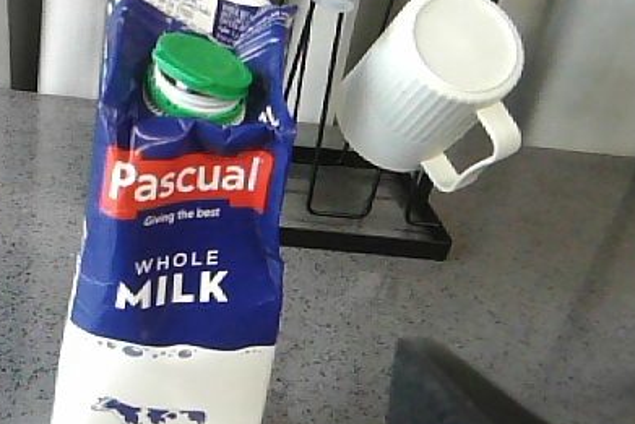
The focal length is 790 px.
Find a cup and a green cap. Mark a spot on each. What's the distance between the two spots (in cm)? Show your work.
Cup: at (434, 78), depth ≈ 43.4 cm
Green cap: at (197, 62), depth ≈ 22.8 cm
Offset across the image ≈ 12.8 cm
Depth offset = 43.4 - 22.8 = 20.6 cm
Total distance = √(offset across the image² + depth offset²) = √(12.8² + 20.6²) = 24.3 cm
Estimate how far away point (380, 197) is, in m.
0.58
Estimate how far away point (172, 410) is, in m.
0.26
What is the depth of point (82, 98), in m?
0.68
